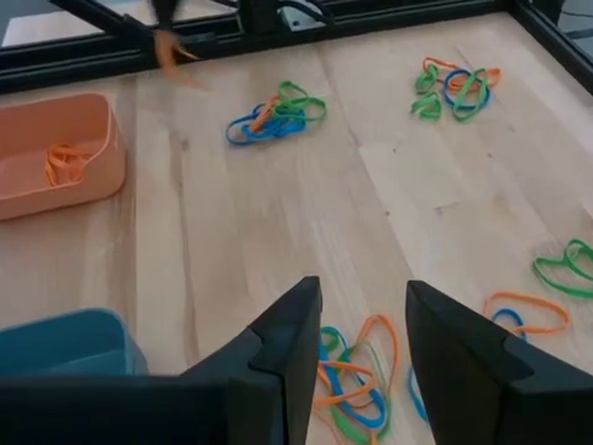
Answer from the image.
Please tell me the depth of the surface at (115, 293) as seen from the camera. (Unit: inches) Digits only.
13.9
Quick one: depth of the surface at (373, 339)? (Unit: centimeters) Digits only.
31.1
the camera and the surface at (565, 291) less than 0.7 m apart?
yes
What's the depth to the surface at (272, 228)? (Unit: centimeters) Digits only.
38.1
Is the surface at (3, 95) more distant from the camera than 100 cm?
no
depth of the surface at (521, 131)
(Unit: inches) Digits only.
16.9
